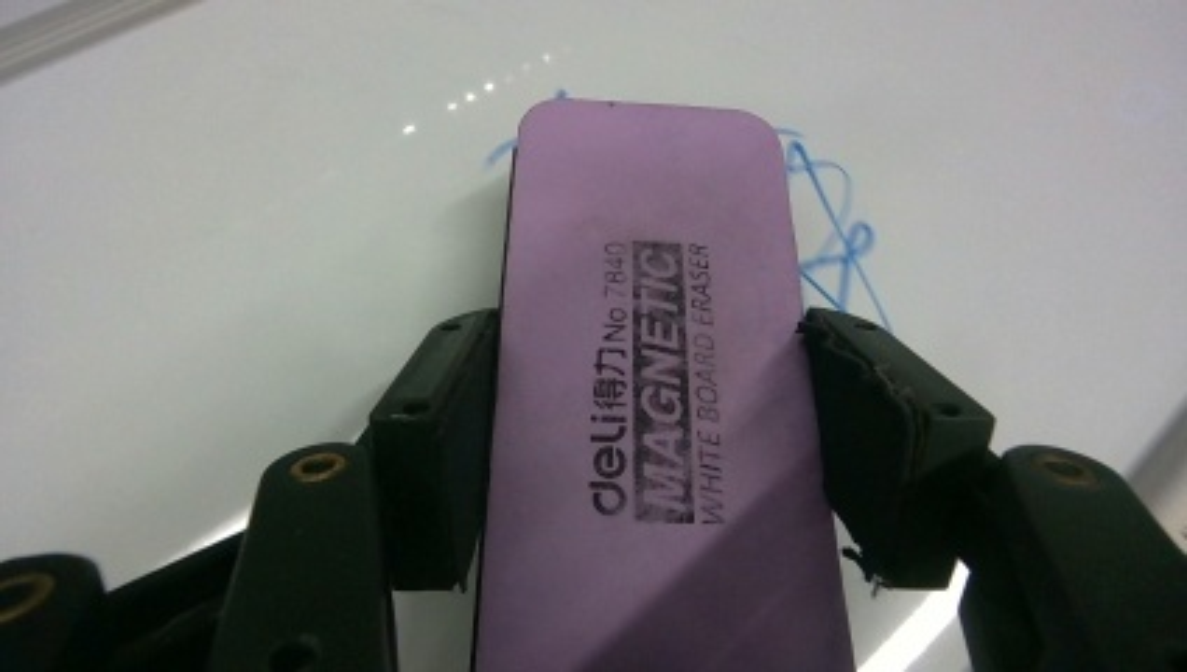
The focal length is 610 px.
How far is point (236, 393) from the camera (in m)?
0.121
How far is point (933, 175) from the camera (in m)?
0.151
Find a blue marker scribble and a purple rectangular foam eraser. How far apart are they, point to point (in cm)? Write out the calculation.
Blue marker scribble: at (846, 245), depth ≈ 14.1 cm
Purple rectangular foam eraser: at (662, 569), depth ≈ 7.6 cm
Gap in the image plane ≈ 7.1 cm
Depth gap = 14.1 - 7.6 = 6.5 cm
Straight-line distance = √(gap in the image plane² + depth gap²) = √(7.1² + 6.5²) = 9.6 cm
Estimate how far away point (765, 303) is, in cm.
9.1
